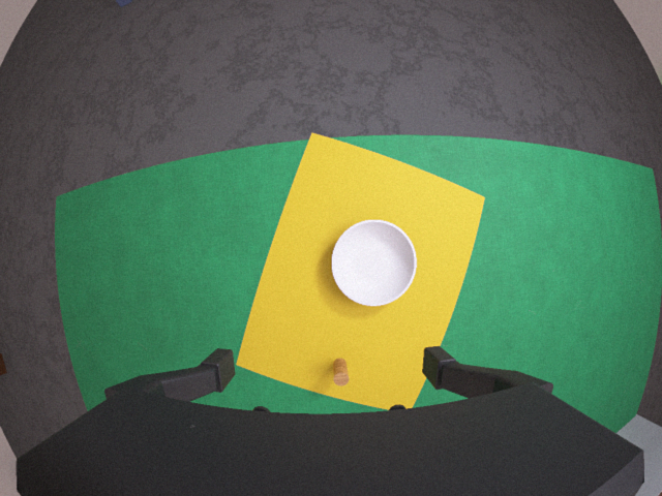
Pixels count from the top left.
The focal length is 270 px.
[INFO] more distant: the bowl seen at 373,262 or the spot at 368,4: The spot at 368,4
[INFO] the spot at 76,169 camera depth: 1.047 m
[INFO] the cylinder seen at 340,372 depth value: 0.373 m
